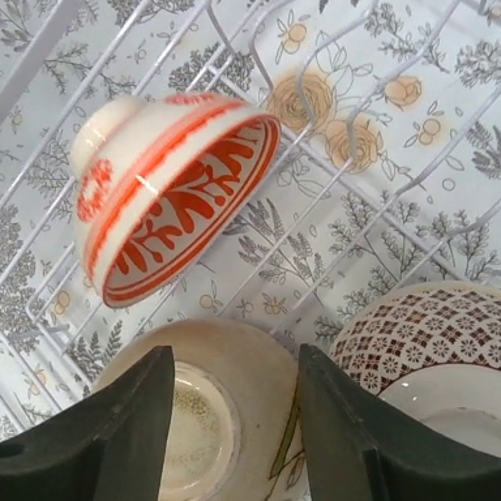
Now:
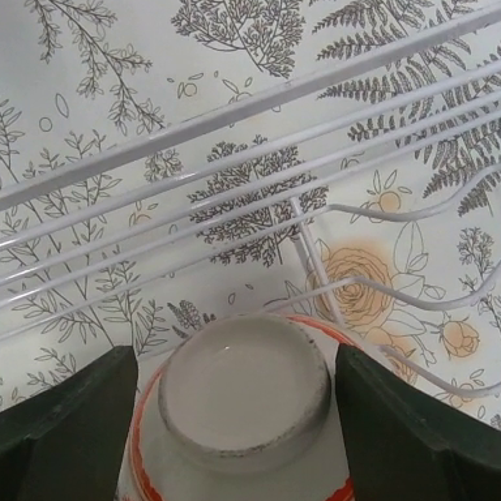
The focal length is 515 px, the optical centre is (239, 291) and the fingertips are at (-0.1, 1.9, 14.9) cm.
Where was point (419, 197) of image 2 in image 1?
[317, 15]
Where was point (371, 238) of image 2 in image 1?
[296, 63]
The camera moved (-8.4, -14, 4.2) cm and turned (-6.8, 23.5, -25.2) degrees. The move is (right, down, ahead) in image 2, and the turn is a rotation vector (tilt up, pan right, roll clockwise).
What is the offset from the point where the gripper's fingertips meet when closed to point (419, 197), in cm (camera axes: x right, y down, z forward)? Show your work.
In image 1: (317, 15)
Lens distortion: small
With the camera's turn undone = (317, 15) rotated by (6.8, -23.5, 25.2) degrees = (239, -42)
Disparity in y = -42 - 197 = -239 px
Pixels from centre = -42 - 291 = -333 px
Depth = (focal length × move down - pixels from centre × move ahead) / disparity = (515 × (-14) - (-333) × 4.2) / (-239) = (-7210 - (-1398.6)) / (-239) = -5811.4 / (-239) = 24.3 cm
Right of the camera = (x - centre x) × depth / focal length = (419 - 239) × 24.3 / 515 = 8.5 cm
Down from the camera = (y - centre y) × depth / focal length = (197 - 291) × 24.3 / 515 = -4.4 cm
From the fingertips = (right, down, depth) - fingertips = (8.5, -4.4, 24.3) - (-0.1, 1.9, 14.9) = (8.6, -6.3, 9.4) cm
Would closing now pinch that exact spot? no
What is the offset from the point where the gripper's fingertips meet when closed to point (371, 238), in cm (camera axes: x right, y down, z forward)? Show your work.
In image 1: (296, 63)
Lens distortion: small
With the camera's turn undone = (296, 63) rotated by (6.8, -23.5, 25.2) degrees = (198, -10)
Disparity in y = -10 - 238 = -248 px
Pixels from centre = -10 - 291 = -301 px
Depth = (focal length × move down - pixels from centre × move ahead) / disparity = (515 × (-14) - (-301) × 4.2) / (-248) = (-7210 - (-1264.2)) / (-248) = -5945.8 / (-248) = 24.0 cm
Right of the camera = (x - centre x) × depth / focal length = (371 - 239) × 24.0 / 515 = 6.2 cm
Down from the camera = (y - centre y) × depth / focal length = (238 - 291) × 24.0 / 515 = -2.5 cm
From the fingertips = (right, down, depth) - fingertips = (6.2, -2.5, 24.0) - (-0.1, 1.9, 14.9) = (6.3, -4.4, 9.1) cm
Would closing now pinch that exact spot? no
